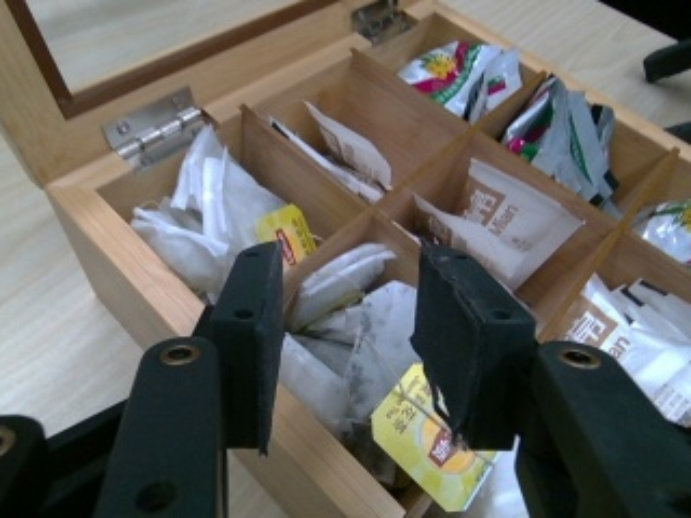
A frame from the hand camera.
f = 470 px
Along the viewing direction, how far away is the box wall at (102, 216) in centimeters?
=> Around 14.8cm.
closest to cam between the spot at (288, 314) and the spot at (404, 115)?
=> The spot at (288, 314) is the nearer one.
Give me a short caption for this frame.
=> Gripper over a wooden tea box
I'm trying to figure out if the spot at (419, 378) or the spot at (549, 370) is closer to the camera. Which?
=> The spot at (549, 370), by the look of it.
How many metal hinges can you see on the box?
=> There are two metal hinges visible.
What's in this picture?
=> A black two-jaw gripper is held over an open wooden box with compartments full of tea bags and small packets.
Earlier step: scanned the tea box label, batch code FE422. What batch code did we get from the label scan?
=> The batch code was FE422.
